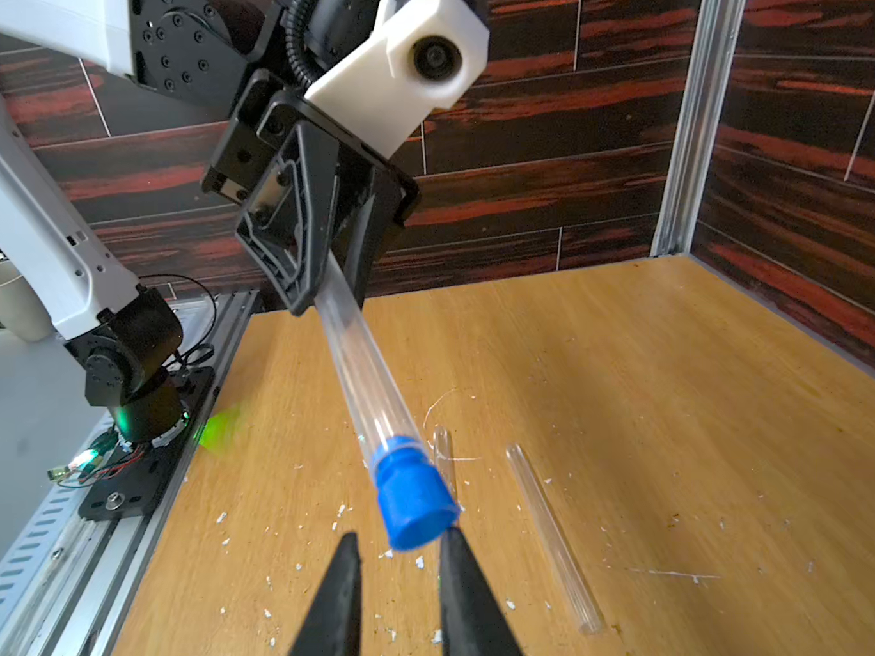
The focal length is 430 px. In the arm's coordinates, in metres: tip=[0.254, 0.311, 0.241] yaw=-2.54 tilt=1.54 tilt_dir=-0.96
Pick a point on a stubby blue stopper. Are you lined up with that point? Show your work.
Stubby blue stopper: pixel (414, 482)
Going straight down, the gripper lands at: (393, 552)
Gap right in the picture ≈ 0.005 m
Gap up in the picture ≈ 0.010 m
Picture right, in the arm's axes = (cos(yaw), sin(yaw)) = (cos(-2.54), sin(-2.54)) = (-0.824, -0.566)
Picture up, in the arm's axes = (-sin(yaw), cos(yaw)) = (0.566, -0.824)
Move = gap right * picture right + gap up * picture up = 0.005 * (-0.824, -0.566) + 0.010 * (0.566, -0.824) = (0.002, -0.011) m
New position = tip + move = (0.254, 0.311) + (0.002, -0.011) = (0.256, 0.300) m
Distance to move = sqrt(0.002^2 + (-0.011)^2) = 0.011 m
Lined up (within 0.02 m)? 0.011 < 0.02, so yes
